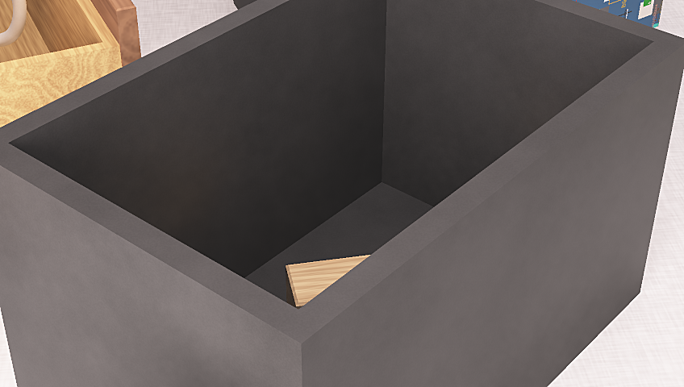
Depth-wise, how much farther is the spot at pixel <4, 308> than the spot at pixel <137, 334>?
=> roughly 78 millimeters
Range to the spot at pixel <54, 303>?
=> roughly 544 millimeters
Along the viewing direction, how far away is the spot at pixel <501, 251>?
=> roughly 531 millimeters
